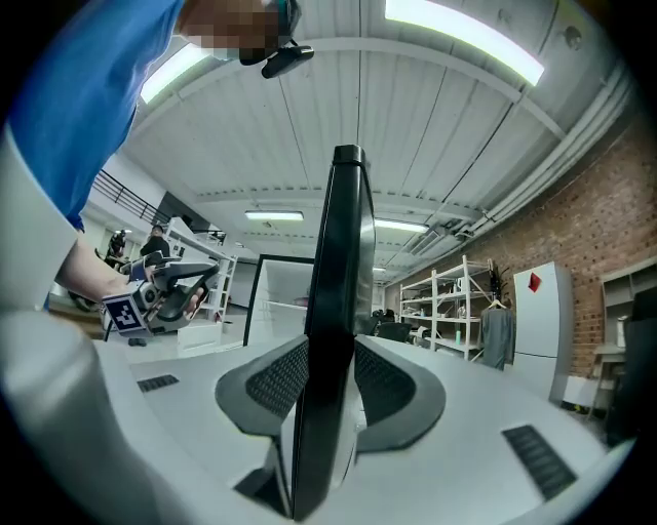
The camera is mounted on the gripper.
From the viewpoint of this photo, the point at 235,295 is 5.46m away.
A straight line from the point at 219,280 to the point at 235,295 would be 2.32m long.
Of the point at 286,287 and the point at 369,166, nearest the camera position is the point at 286,287.
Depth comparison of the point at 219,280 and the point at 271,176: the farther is the point at 219,280.
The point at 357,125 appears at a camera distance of 1.35m.
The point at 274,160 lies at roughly 1.91m from the camera.
